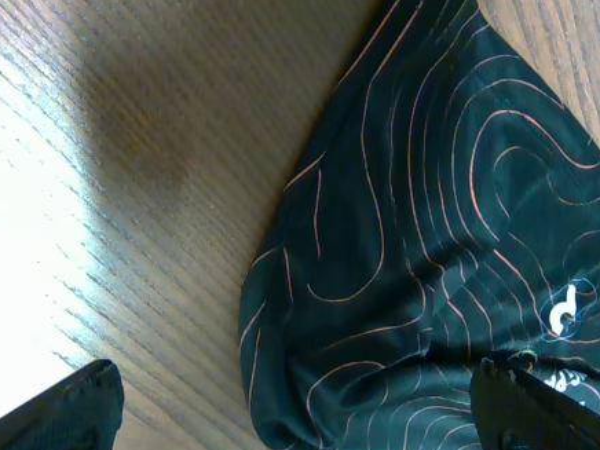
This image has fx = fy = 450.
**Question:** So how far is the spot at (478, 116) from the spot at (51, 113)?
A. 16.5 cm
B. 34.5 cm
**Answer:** A

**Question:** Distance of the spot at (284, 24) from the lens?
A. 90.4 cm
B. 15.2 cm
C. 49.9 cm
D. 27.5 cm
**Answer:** B

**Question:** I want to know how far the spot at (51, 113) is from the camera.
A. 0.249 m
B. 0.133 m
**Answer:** B

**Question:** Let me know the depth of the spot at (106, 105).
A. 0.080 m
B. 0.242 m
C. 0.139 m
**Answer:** C

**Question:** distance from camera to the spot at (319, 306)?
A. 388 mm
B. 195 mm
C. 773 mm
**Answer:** B

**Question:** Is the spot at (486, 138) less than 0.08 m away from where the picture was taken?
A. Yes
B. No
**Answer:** B

